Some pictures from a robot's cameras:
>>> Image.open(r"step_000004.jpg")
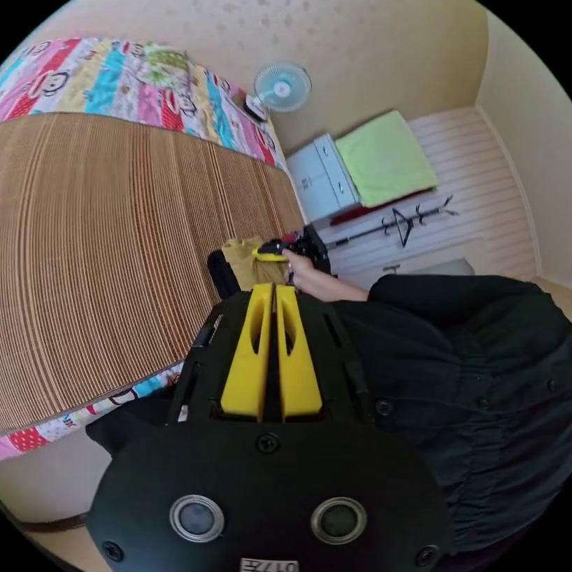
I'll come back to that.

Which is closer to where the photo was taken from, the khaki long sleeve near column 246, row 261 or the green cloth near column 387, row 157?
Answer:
khaki long sleeve
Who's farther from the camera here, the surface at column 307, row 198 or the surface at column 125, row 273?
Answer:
surface at column 307, row 198
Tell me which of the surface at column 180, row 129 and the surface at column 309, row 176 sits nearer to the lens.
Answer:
surface at column 180, row 129
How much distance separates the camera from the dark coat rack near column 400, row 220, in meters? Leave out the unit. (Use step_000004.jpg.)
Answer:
1.92
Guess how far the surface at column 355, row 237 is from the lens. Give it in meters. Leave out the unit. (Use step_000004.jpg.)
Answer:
2.24
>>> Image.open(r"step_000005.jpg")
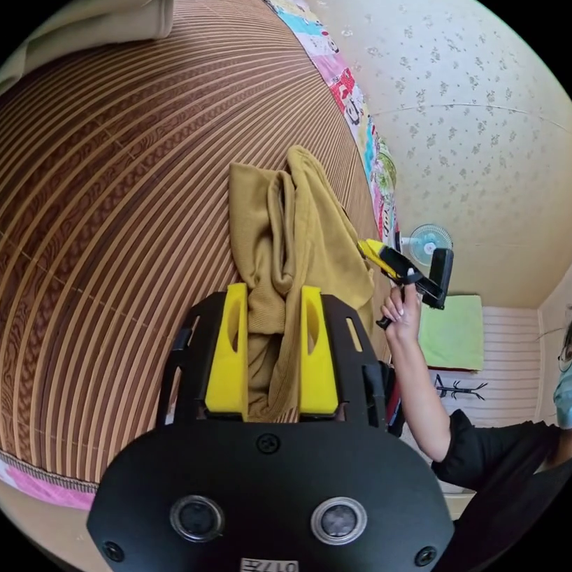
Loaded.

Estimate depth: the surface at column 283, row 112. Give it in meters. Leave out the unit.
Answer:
0.23
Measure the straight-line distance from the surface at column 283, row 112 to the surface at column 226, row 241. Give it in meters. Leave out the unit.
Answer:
0.23
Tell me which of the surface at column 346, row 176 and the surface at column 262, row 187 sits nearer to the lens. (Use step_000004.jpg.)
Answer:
surface at column 262, row 187
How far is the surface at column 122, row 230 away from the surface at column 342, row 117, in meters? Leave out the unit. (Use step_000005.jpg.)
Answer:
0.64
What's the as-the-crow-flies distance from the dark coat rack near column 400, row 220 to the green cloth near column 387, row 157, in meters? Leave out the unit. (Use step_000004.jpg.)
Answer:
0.70
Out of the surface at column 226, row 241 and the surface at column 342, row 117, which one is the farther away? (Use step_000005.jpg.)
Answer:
surface at column 342, row 117
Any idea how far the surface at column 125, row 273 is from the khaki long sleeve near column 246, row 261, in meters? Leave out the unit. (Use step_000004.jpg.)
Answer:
0.33
